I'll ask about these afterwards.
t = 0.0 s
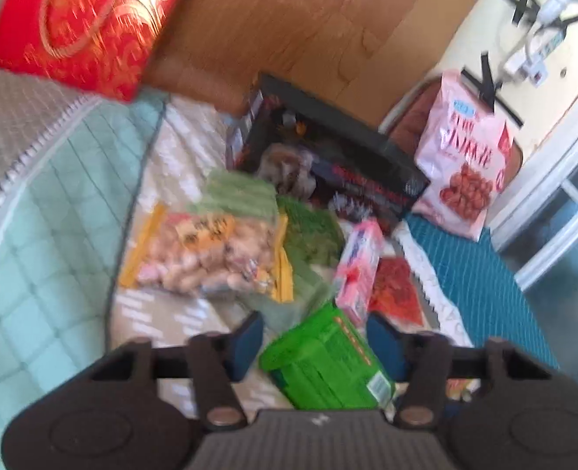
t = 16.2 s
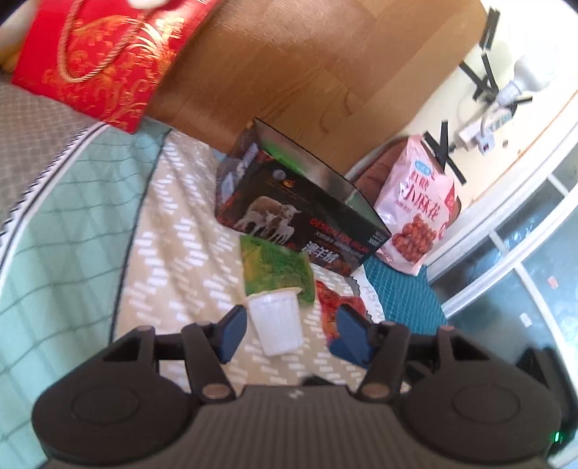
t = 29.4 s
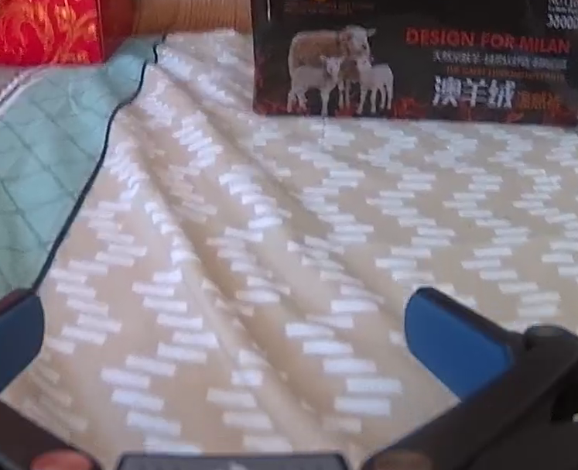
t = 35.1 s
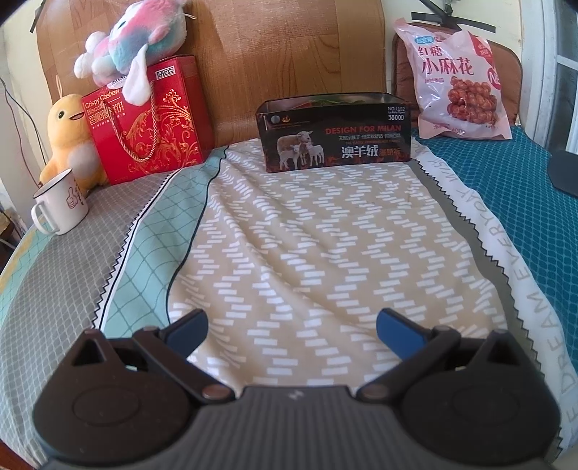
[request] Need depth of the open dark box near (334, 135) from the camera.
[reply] The camera is 31.4 centimetres from the open dark box near (334, 135).
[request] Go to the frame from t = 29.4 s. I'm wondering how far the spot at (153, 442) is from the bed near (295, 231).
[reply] Around 10.2 centimetres, point to point.
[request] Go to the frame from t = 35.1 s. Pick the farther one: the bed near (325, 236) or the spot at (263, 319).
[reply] The bed near (325, 236).
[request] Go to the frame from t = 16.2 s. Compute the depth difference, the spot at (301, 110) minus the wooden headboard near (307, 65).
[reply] My estimate is 6.0 centimetres.
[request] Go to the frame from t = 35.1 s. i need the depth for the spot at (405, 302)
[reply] Estimated at 17.8 centimetres.
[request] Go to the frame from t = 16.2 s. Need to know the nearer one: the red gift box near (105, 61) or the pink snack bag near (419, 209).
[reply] The red gift box sits closer.
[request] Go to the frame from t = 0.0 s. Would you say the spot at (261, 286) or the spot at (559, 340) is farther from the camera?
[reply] Farther: the spot at (559, 340)
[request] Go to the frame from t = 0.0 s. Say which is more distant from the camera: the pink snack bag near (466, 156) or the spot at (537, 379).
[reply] The pink snack bag near (466, 156).
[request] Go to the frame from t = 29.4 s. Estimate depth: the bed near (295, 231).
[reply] The bed near (295, 231) sits about 22.3 centimetres away.
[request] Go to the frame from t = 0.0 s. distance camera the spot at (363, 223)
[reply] Estimated at 28.3 centimetres.
